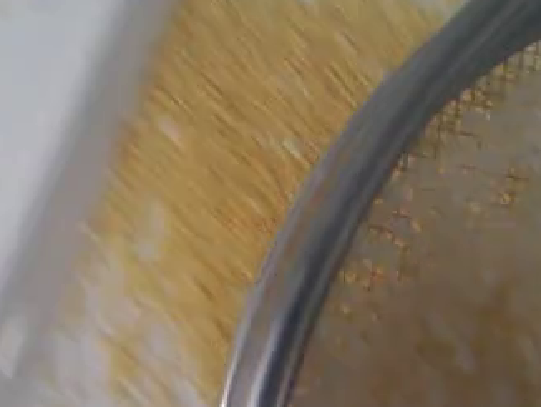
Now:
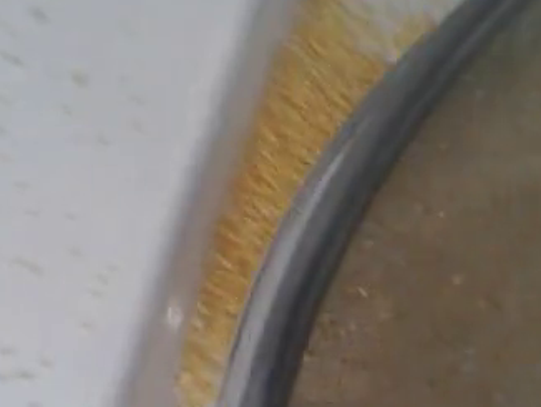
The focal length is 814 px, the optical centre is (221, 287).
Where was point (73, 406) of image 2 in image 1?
out of view
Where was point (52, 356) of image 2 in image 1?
out of view
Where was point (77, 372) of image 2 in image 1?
out of view
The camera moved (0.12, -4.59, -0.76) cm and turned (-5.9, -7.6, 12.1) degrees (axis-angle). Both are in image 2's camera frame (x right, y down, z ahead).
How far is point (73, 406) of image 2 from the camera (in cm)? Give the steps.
Same point in image 1: out of view, so can't triangulate
Depth ≈ 21.6 cm
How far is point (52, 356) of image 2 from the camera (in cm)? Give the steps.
Same point in image 1: out of view, so can't triangulate
Depth ≈ 21.8 cm
